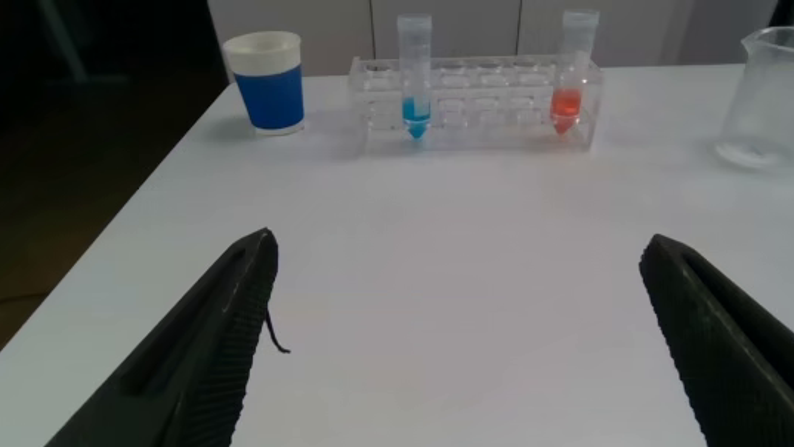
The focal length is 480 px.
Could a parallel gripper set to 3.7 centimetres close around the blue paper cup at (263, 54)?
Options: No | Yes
No

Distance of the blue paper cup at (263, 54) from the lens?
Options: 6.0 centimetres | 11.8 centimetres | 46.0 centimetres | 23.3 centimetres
46.0 centimetres

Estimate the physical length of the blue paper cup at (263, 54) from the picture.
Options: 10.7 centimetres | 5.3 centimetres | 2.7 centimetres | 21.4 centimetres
10.7 centimetres

